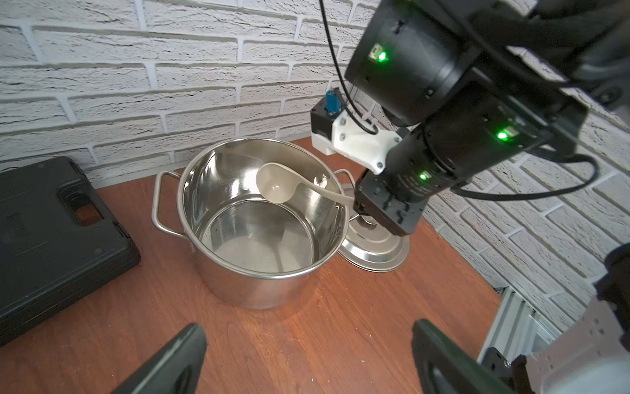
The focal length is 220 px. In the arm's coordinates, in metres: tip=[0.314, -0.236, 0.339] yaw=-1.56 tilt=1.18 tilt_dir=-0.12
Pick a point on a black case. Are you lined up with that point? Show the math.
Black case: pixel (51, 231)
Spot straight below the gripper: (244, 379)
Error right in the picture ≈ -0.310 m
Error up in the picture ≈ 0.156 m
Picture right, in the arm's axes = (cos(yaw), sin(yaw)) = (cos(-1.56), sin(-1.56)) = (0.011, -1.000)
Picture up, in the arm's axes = (-sin(yaw), cos(yaw)) = (1.000, 0.011)
Move = error right · picture right + error up · picture up = -0.310 · (0.011, -1.000) + 0.156 · (1.000, 0.011) = (0.153, 0.312) m
Goal = tip + move = (0.314, -0.236) + (0.153, 0.312) = (0.467, 0.076) m
Distance to move = √(0.153² + 0.312²) = 0.347 m
Lined up (within 0.02 m)? 0.347 ≥ 0.02, so no
